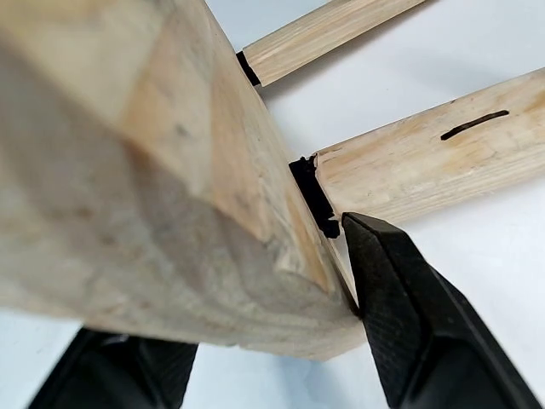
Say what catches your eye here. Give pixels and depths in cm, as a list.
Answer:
- board [128, 169]: 3.9 cm
- leg [408, 163]: 11.6 cm

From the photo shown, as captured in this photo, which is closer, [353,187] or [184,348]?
[184,348]

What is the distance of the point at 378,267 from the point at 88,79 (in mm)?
71

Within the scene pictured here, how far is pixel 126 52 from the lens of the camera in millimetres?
47

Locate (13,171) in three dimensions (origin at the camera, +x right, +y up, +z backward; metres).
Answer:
(-0.034, 0.005, -0.033)

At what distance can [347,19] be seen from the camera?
0.670ft

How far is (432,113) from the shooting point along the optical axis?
12.5cm

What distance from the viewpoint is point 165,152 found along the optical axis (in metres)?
0.043

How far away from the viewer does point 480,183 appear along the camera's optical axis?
11.3 cm

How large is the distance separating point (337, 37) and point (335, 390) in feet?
0.786

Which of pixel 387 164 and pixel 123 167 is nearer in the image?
pixel 123 167

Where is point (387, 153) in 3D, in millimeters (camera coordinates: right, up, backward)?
(52, 28, -120)

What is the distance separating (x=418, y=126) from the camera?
122 mm

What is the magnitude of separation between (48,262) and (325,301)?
59 mm

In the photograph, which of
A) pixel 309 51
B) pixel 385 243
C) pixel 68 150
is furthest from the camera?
pixel 309 51

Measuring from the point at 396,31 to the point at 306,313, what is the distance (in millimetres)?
248

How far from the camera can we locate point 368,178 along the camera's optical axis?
0.389 feet

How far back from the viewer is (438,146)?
4.54 inches
